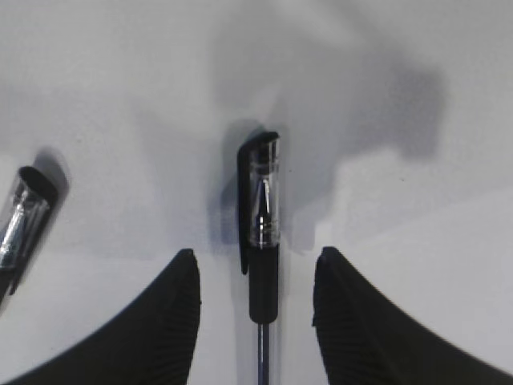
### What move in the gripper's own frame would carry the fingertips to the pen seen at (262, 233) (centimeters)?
0.3 centimetres right, then 0.4 centimetres up, then 0.9 centimetres forward

